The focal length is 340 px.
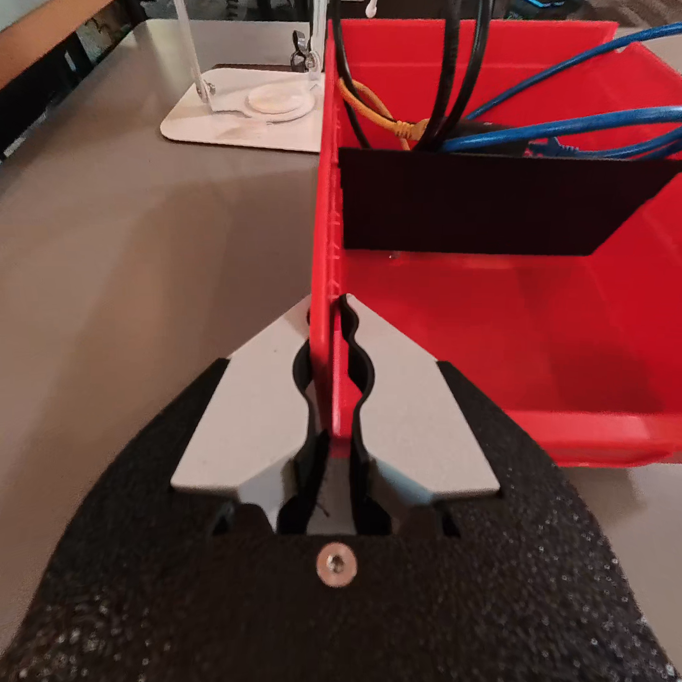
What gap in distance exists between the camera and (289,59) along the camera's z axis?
44.1 cm

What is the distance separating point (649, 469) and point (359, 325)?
0.626ft

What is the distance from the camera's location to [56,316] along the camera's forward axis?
228 millimetres

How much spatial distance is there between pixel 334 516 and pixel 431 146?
0.20m

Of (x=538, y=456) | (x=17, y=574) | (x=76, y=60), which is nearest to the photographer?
(x=538, y=456)

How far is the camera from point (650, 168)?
18.9cm

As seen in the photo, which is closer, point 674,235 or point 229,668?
point 229,668

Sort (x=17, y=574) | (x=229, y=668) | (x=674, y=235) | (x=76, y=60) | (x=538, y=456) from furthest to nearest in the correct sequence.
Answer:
(x=76, y=60)
(x=674, y=235)
(x=17, y=574)
(x=538, y=456)
(x=229, y=668)

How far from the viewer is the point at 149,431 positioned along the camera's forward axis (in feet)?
0.24

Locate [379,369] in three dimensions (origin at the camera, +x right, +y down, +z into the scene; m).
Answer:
(0.010, 0.007, 0.092)

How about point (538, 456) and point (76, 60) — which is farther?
point (76, 60)

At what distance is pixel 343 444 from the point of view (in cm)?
13.8

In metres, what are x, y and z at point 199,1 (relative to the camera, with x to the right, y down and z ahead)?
(-1.081, -2.593, 2.457)

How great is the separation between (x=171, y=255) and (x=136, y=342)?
7.9 cm

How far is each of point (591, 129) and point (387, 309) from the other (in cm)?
13.2

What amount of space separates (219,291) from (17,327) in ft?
0.44

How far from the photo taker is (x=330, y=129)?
0.534 feet

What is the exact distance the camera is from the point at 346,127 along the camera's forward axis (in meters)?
0.28

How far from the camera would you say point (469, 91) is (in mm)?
153

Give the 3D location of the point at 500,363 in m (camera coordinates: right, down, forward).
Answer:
(0.098, 0.013, 0.210)

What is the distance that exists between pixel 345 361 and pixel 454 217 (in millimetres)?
123

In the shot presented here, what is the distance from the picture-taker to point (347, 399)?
0.597 feet

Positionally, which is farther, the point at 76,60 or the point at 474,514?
the point at 76,60
